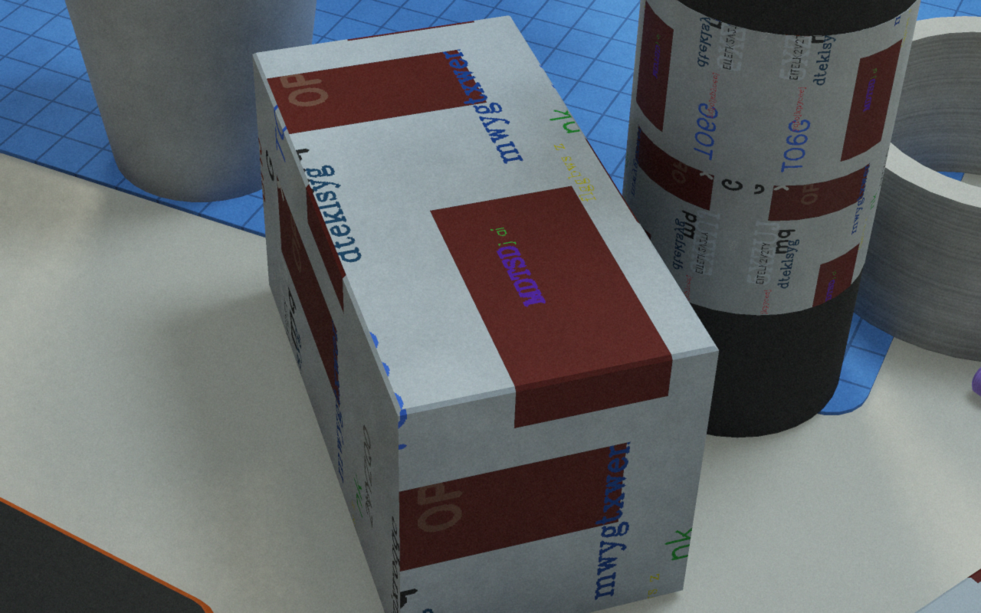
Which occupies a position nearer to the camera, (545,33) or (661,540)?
(661,540)

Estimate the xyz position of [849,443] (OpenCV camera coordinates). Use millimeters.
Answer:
(89, 34, 431)

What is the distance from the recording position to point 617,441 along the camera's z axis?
0.352 meters

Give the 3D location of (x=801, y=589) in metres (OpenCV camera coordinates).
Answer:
(0.070, 0.064, 0.395)

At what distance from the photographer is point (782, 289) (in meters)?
0.399

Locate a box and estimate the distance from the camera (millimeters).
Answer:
(479, 326), 347 millimeters

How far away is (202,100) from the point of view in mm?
468

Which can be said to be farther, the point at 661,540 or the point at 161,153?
the point at 161,153

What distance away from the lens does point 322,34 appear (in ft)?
1.856

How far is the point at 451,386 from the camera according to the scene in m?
0.333

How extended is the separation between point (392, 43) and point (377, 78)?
0.016m

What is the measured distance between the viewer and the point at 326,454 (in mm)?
423

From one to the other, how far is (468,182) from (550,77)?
0.175 meters

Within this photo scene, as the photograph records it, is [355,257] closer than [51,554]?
Yes

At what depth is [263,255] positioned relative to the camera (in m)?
0.481

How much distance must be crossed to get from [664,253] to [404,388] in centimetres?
9.5

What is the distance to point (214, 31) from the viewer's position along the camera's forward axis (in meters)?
0.452

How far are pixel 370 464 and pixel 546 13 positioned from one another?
0.829 feet
